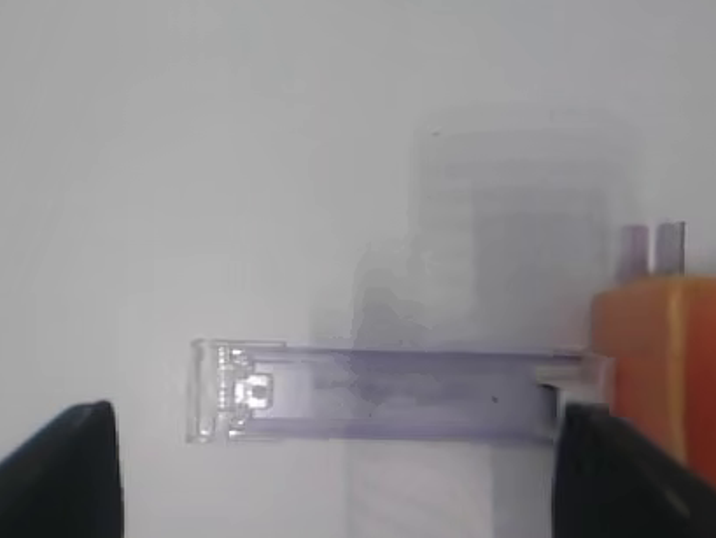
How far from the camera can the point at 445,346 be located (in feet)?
1.099

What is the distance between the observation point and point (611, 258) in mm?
334

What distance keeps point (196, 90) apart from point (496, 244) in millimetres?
133

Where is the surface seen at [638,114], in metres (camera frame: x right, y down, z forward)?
(0.108, -0.060, 0.334)

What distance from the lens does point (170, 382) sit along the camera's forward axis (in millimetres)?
335

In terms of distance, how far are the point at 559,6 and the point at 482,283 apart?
11.2 cm

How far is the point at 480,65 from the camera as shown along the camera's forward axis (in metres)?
0.336

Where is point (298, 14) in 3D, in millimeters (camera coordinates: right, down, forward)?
(-24, -101, 337)

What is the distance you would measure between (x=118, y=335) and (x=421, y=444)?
12.5cm

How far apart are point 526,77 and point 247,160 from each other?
114mm

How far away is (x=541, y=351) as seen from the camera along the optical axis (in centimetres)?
33.4

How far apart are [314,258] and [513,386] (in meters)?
0.091

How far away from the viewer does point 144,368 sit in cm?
33.6

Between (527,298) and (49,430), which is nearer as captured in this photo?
(49,430)

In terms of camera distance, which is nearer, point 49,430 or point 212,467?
point 49,430

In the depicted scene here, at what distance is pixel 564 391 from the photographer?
30.7 centimetres

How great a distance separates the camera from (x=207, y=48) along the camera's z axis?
33.8 cm

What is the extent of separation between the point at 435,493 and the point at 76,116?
0.204m

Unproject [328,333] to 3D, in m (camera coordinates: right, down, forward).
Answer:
(-0.012, 0.025, 0.335)

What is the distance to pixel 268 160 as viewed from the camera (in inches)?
13.25
